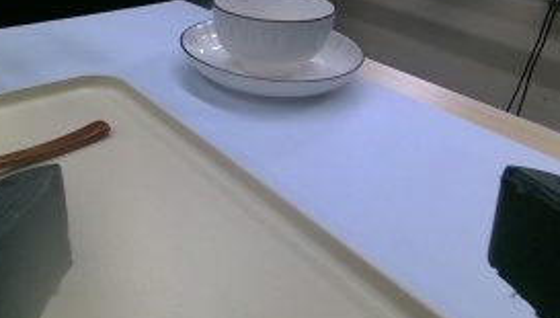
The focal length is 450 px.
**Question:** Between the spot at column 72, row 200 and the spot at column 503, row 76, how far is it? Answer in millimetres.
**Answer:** The distance from the spot at column 503, row 76 to the spot at column 72, row 200 is 1428 millimetres.

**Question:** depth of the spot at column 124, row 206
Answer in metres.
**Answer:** The spot at column 124, row 206 appears at a camera distance of 0.263 metres.

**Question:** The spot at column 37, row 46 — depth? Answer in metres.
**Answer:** The distance from the camera to the spot at column 37, row 46 is 0.460 metres.

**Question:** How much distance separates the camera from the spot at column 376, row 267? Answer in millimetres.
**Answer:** The distance from the camera to the spot at column 376, row 267 is 236 millimetres.

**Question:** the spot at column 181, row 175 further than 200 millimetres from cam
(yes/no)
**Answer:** Yes.

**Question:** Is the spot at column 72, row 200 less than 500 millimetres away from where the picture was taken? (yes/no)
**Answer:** Yes.

